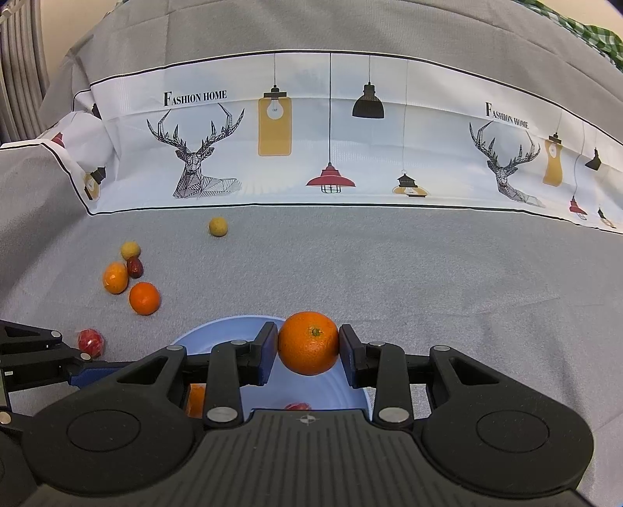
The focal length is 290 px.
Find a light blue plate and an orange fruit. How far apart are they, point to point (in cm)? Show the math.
Light blue plate: pixel (325, 391), depth ≈ 23.5 cm
Orange fruit: pixel (308, 347), depth ≈ 13.1 cm
Gap across the image ≈ 7.5 cm
Depth gap = 23.5 - 13.1 = 10.4 cm
Total distance = √(gap across the image² + depth gap²) = √(7.5² + 10.4²) = 12.8 cm
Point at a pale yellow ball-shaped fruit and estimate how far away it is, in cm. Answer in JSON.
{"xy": [131, 249], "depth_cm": 34.4}
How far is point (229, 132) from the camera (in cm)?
49.0
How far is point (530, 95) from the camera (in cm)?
39.7
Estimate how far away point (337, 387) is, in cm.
23.5
